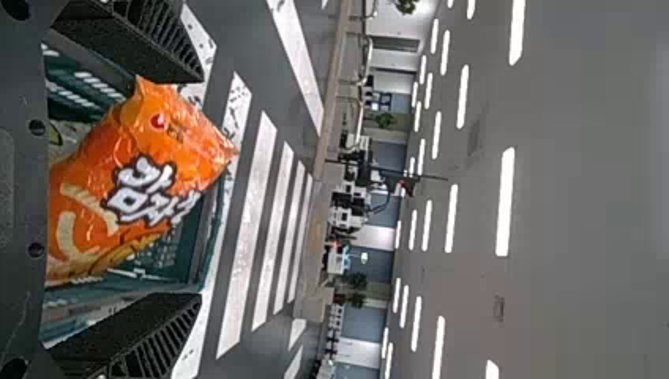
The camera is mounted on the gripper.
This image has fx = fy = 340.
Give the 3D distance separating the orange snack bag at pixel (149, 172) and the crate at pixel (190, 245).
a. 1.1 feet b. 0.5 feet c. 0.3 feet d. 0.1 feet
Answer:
b
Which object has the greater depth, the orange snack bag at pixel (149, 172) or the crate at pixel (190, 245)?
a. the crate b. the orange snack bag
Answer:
a
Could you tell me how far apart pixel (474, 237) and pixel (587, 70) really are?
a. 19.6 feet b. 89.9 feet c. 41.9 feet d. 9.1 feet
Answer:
d
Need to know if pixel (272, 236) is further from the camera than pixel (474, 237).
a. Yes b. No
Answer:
b
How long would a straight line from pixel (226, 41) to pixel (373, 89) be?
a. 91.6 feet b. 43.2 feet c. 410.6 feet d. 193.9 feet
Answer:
b
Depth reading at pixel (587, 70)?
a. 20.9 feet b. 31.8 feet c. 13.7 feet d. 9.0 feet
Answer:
d
